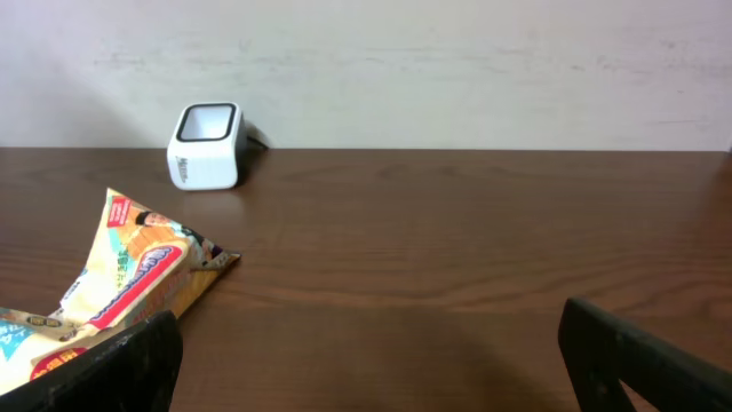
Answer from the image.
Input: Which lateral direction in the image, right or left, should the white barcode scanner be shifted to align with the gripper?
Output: right
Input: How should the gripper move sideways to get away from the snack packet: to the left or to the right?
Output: right
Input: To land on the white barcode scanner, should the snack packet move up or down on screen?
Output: up
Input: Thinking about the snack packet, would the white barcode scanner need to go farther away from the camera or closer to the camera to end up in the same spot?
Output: closer
